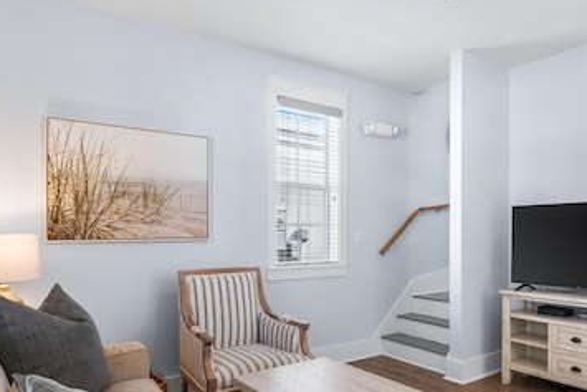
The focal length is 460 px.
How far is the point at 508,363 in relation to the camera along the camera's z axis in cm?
343

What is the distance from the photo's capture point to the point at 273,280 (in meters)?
3.93

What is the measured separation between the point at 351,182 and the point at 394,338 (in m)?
1.60

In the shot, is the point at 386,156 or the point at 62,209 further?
the point at 386,156

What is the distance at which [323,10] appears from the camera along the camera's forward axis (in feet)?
10.5

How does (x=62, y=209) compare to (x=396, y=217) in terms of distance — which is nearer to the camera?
(x=62, y=209)

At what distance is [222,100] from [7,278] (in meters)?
1.93

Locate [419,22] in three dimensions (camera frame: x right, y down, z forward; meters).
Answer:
(0.92, -1.23, 3.29)

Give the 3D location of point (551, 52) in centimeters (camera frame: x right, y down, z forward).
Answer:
(220, -122, 373)

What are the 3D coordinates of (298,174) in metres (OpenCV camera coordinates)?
(0.07, -0.18, 4.19)

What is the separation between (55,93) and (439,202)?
3473mm

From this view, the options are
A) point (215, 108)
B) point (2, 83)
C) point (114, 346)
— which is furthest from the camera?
point (215, 108)

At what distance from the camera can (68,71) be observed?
325cm

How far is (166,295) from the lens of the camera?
3.46 m

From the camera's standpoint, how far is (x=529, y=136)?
3919 mm

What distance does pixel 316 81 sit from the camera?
4.26 m

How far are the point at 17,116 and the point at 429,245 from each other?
3.72m

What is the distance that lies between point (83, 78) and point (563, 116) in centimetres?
366

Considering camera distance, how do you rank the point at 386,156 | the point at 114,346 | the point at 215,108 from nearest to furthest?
1. the point at 114,346
2. the point at 215,108
3. the point at 386,156

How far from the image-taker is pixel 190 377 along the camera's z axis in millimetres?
2947

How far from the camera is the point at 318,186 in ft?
14.1

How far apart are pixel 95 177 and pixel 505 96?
346 cm
